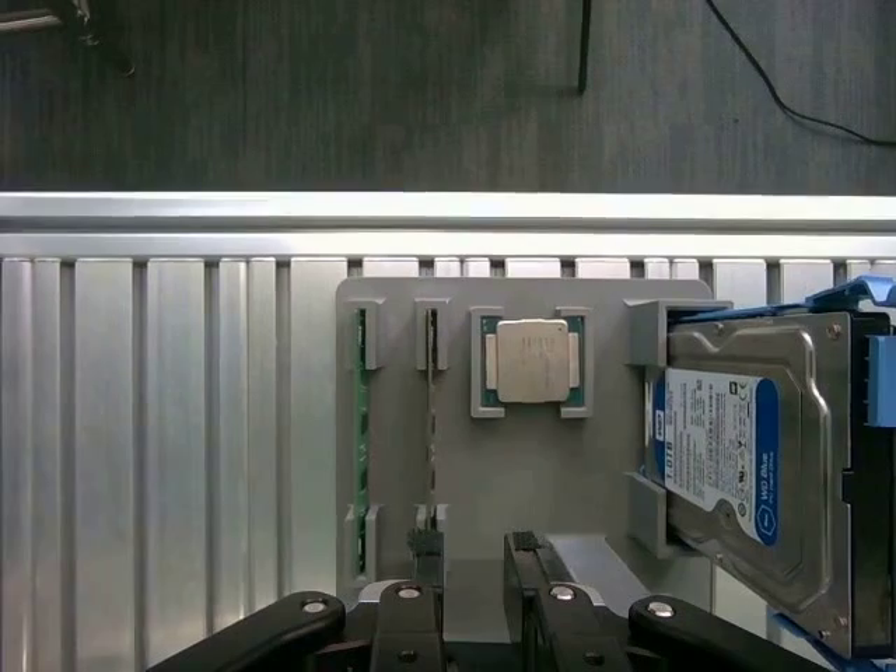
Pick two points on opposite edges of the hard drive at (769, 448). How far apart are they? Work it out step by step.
True size ~ 10.0 cm
Endpoints: (769, 317), (769, 602)
Size in the image = 602 - 317 = 285 px
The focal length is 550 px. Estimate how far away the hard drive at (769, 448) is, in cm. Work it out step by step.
Distance from the camera = focal length * true size / size in the image = 550 * 10.0 / 285 = 19.3 cm
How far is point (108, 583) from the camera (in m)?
0.30
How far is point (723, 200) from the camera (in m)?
0.32
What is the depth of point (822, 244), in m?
0.32
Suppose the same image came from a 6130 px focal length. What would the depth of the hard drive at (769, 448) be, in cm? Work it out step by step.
Distance from the camera = focal length * true size / size in the image = 6130 * 10.0 / 285 = 215.1 cm
